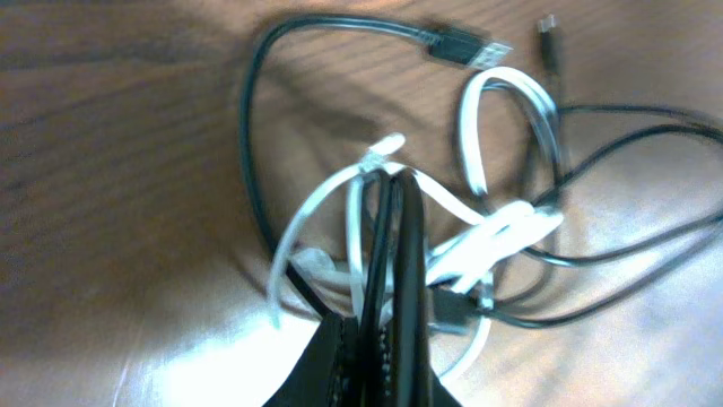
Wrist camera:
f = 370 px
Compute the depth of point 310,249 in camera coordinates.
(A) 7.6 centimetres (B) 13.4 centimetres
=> B
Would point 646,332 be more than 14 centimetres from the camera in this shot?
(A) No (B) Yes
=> B
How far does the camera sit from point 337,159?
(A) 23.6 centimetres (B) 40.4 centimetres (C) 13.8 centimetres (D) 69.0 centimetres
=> C
